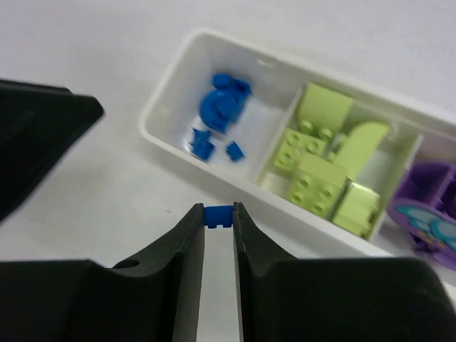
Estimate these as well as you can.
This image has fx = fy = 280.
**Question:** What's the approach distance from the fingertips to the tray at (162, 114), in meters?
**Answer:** 0.101 meters

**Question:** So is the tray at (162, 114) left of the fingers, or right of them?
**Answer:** left

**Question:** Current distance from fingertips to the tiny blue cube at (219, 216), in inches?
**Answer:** 0.3 inches

